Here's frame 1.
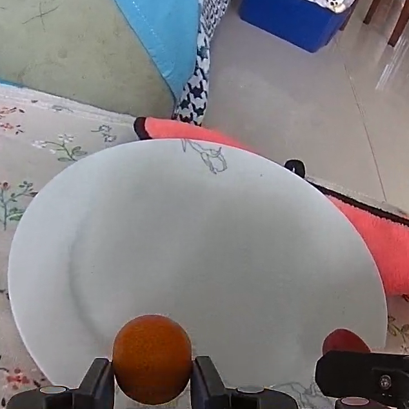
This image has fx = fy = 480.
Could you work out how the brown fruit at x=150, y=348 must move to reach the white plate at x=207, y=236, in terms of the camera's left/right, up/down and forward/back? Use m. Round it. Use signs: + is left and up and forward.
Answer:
[-0.03, +0.04, +0.14]
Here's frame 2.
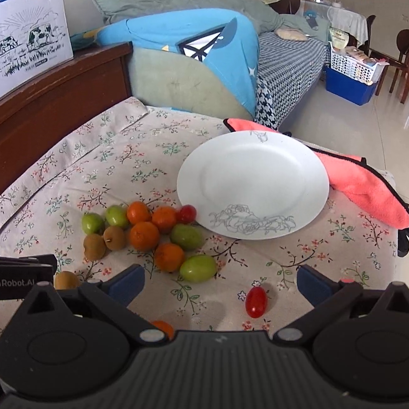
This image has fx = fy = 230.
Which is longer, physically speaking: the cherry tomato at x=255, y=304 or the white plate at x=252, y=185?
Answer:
white plate
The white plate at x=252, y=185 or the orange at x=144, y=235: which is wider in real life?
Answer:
white plate
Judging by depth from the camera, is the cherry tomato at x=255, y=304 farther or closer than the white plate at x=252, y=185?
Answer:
closer
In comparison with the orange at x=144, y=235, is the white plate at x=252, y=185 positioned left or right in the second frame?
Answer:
right
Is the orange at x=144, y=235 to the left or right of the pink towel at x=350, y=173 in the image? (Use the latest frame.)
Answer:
left
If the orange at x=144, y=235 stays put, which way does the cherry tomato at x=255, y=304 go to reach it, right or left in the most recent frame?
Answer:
left
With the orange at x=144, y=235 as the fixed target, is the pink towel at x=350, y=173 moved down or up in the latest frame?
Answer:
down
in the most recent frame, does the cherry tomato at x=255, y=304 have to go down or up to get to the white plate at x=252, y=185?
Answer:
up
